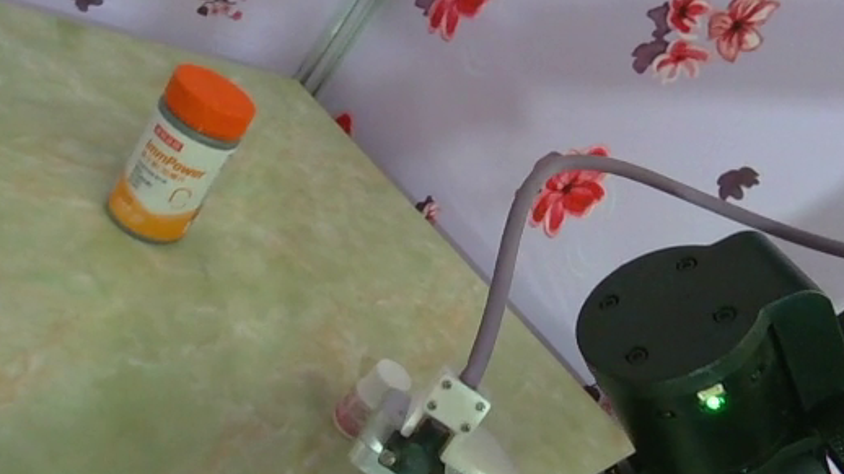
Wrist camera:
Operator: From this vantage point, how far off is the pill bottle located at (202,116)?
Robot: 37.5 cm
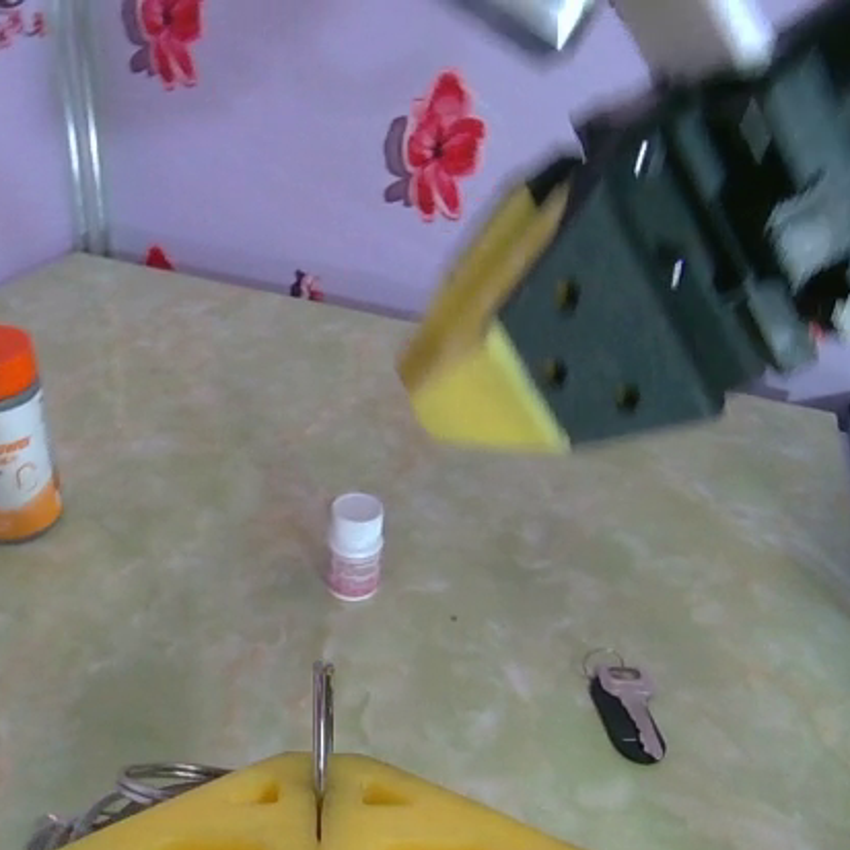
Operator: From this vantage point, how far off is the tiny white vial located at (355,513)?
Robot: 39.7 cm
